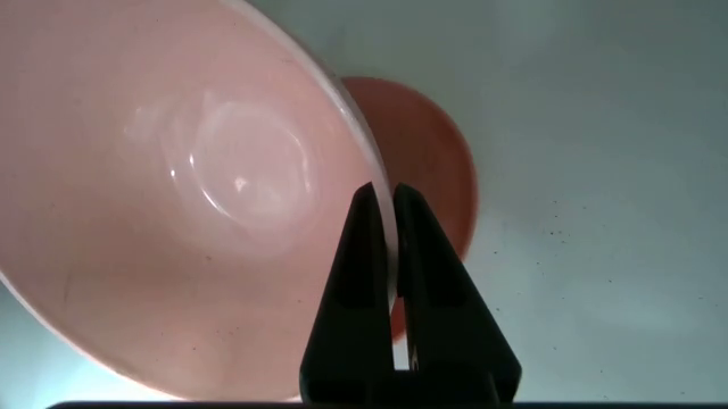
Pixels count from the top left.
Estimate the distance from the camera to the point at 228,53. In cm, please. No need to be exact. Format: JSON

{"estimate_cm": 13}

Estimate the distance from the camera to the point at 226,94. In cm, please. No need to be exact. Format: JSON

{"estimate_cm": 14}

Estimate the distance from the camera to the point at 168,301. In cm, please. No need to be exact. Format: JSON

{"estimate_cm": 16}

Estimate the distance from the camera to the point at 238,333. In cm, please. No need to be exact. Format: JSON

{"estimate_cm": 16}

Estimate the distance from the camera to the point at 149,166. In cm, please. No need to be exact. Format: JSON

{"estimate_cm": 16}

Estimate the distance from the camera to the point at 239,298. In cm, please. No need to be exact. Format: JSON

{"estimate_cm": 16}

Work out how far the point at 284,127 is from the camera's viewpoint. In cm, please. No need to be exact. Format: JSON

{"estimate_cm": 15}

